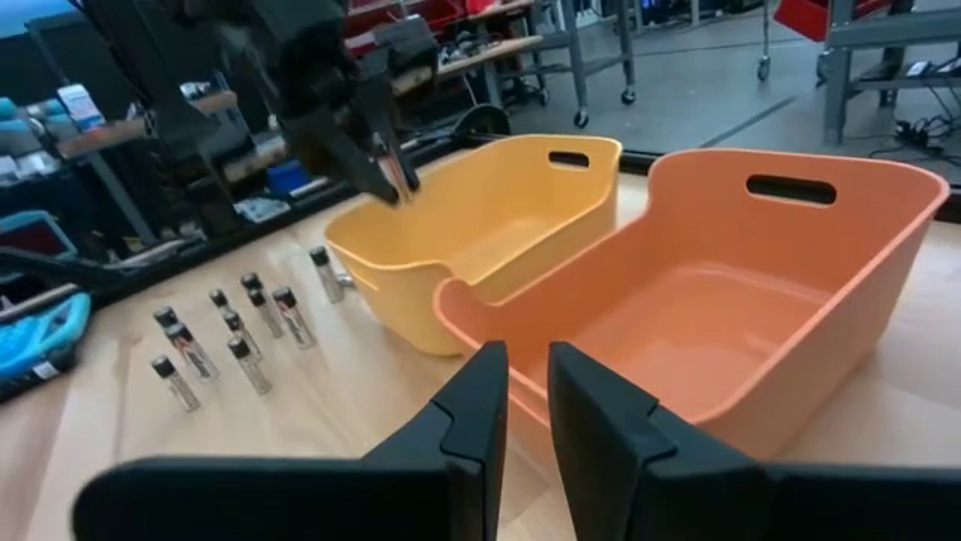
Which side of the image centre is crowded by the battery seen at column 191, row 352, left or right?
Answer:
left
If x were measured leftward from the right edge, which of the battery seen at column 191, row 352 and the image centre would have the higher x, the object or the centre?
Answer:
the object
